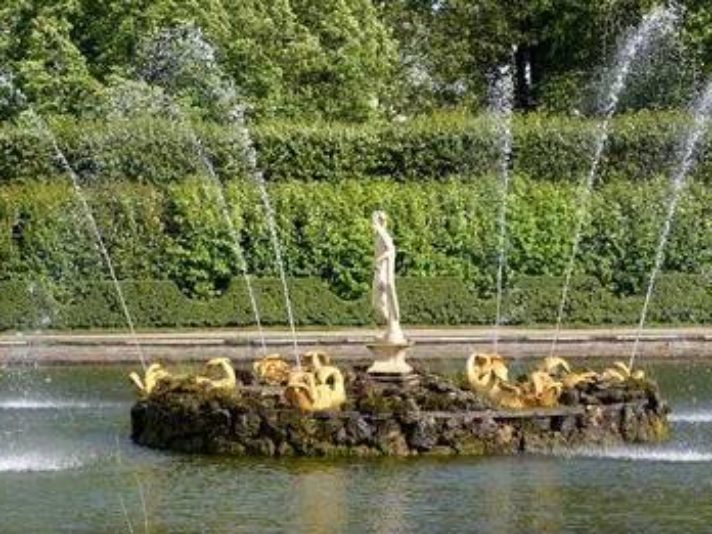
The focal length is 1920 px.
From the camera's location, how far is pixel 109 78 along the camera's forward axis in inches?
2156

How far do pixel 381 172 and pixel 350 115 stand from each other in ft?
24.5

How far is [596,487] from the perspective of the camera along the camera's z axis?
23.1 m

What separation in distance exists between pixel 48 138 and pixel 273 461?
1082 inches

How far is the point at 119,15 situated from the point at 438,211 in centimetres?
1240

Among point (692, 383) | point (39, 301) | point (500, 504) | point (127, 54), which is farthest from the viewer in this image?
point (127, 54)

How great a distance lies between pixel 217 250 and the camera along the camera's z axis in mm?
48476

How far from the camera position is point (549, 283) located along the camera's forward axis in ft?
159

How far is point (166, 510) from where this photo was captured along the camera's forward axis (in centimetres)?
2148

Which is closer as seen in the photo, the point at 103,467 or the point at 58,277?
the point at 103,467

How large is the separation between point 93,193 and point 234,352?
31.1ft

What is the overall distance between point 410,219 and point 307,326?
4.30 metres

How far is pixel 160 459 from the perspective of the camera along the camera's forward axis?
2567 centimetres

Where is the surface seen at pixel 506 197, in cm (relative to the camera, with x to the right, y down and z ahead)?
(393, -182, 5039)

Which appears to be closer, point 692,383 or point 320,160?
point 692,383

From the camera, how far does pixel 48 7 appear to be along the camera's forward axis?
55895 mm

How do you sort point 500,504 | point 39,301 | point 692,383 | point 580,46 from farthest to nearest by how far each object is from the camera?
1. point 580,46
2. point 39,301
3. point 692,383
4. point 500,504

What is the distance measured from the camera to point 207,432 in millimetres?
26311

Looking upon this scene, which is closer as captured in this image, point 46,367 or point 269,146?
point 46,367

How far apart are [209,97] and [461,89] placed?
18597mm

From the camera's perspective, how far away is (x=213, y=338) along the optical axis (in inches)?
1703

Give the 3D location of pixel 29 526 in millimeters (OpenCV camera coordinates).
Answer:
(-3498, 2786, 20476)

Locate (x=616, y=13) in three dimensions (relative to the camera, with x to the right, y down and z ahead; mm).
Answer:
(9053, -8810, 67066)
